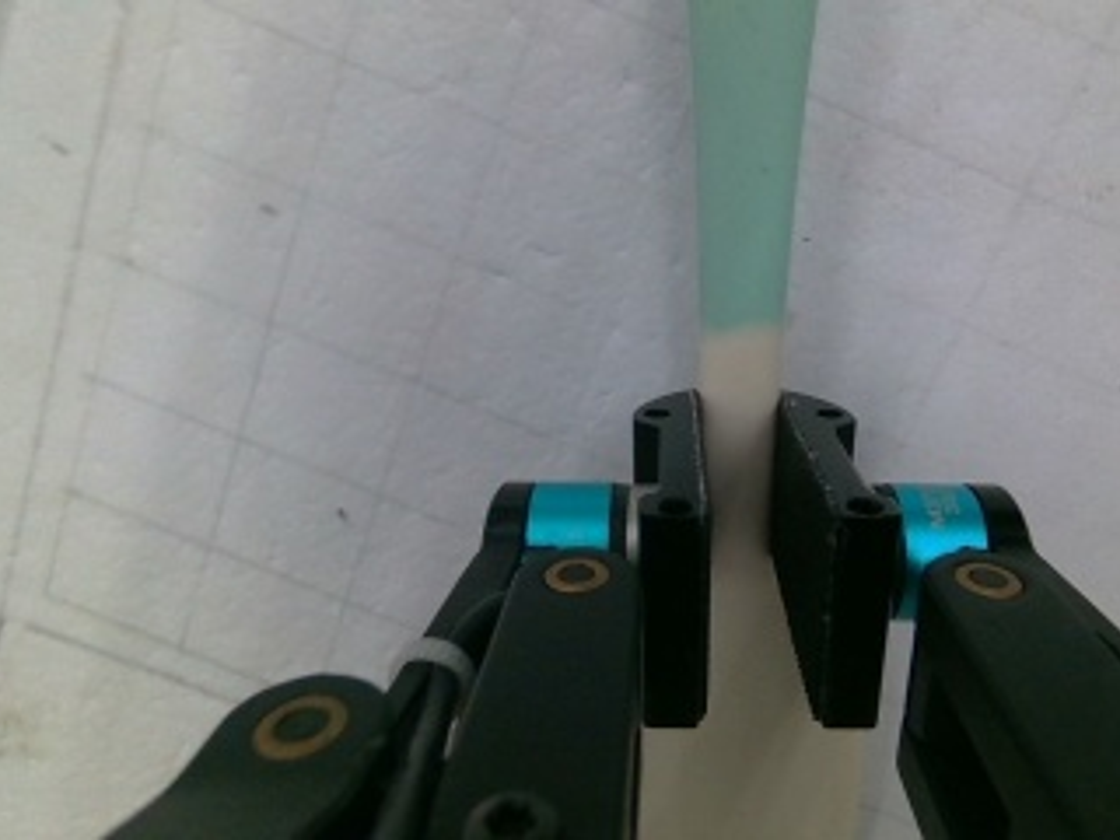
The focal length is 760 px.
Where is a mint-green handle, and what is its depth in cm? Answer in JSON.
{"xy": [743, 243], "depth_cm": 8.5}
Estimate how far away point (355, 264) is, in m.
0.112
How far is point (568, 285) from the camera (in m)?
0.111
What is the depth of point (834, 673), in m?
0.078
